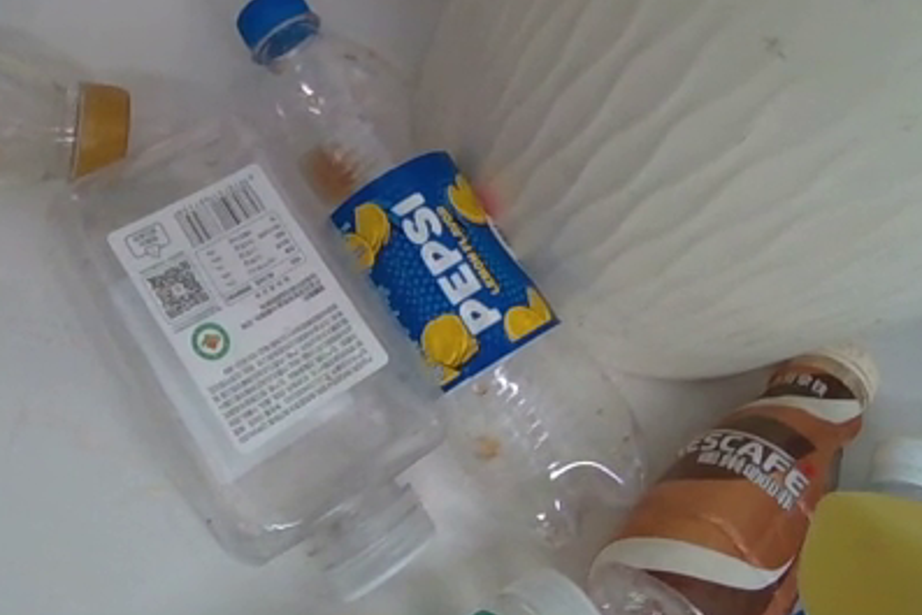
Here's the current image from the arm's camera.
Suppose the arm on whichever side of the frame is closer handles the white label at (x=242, y=295). Is that the right-side arm?
no
Should the robot plan a wider path for the white label at (x=242, y=295) than for the blue cap at (x=277, y=19)?
yes
Printing this photo line by line beginning at the top, would the blue cap at (x=277, y=19) start printing later than the white label at (x=242, y=295)?
no
